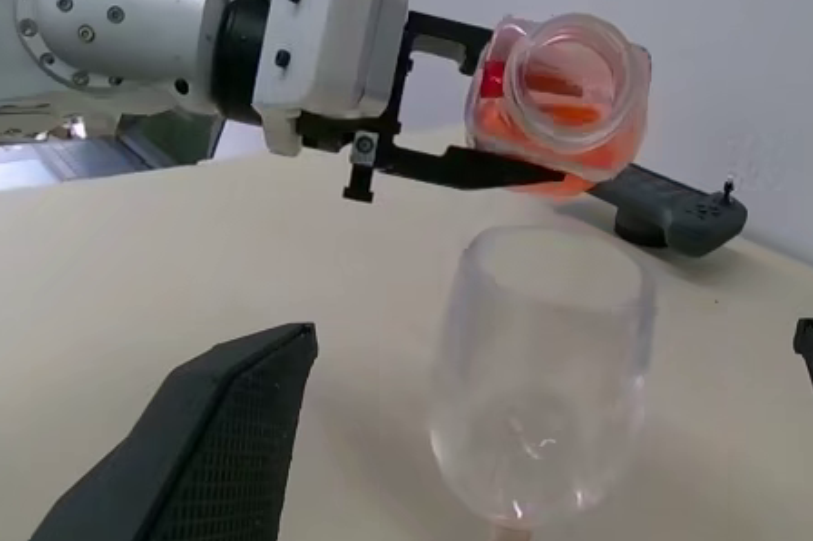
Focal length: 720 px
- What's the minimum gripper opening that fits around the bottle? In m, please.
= 0.060
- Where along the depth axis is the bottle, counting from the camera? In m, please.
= 0.226
